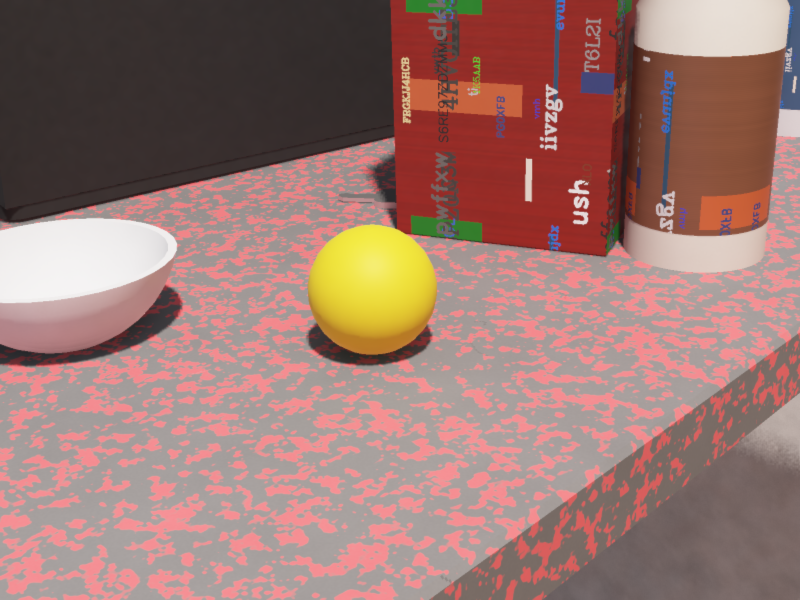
Prompt: need width of the ball
Response: Around 4.1 cm across.

Prompt: Which one is closer to the lens, the laptop or the bowl, in this image?
Response: The bowl, by the look of it.

